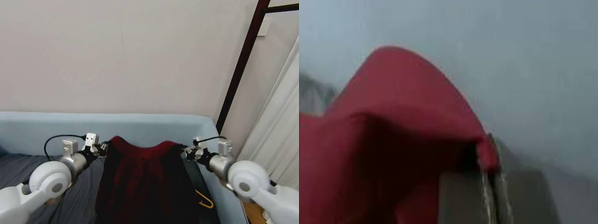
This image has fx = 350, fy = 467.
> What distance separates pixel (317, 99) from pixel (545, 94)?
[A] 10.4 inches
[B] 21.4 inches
B
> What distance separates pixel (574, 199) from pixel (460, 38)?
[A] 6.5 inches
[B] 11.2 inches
B
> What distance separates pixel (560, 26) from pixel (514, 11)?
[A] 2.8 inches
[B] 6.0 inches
A
